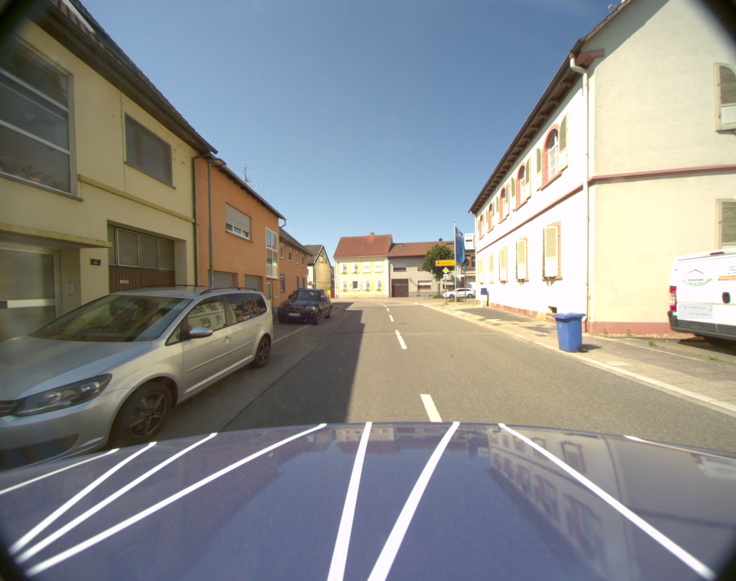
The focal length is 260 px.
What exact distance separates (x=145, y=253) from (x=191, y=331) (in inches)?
237

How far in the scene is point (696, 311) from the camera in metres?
5.77

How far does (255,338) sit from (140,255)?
5.53 metres

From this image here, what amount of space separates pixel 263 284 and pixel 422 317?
9642mm

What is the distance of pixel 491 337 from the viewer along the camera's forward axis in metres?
9.00

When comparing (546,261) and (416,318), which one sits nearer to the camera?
(546,261)

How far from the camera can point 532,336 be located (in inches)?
335

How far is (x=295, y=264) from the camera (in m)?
25.9

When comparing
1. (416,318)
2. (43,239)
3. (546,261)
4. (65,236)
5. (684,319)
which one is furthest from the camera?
(416,318)

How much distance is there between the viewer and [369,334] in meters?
9.87

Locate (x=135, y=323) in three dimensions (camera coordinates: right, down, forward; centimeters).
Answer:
(-374, 48, 412)

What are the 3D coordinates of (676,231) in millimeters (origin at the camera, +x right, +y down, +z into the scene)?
(8382, -1697, 7053)

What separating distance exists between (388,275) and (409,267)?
3774 millimetres

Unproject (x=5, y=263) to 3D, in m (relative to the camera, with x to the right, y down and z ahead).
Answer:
(-7.89, -0.64, 5.60)

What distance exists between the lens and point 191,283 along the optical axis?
9.13 metres

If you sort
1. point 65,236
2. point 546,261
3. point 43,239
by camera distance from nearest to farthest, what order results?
1. point 43,239
2. point 65,236
3. point 546,261

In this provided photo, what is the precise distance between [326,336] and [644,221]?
10.3 metres

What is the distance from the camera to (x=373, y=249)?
47.3 metres

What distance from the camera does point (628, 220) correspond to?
7.27 meters

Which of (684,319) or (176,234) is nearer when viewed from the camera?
(684,319)

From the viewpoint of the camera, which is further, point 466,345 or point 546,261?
point 546,261

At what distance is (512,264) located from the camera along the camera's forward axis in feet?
46.3

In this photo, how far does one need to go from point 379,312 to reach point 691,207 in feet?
50.1
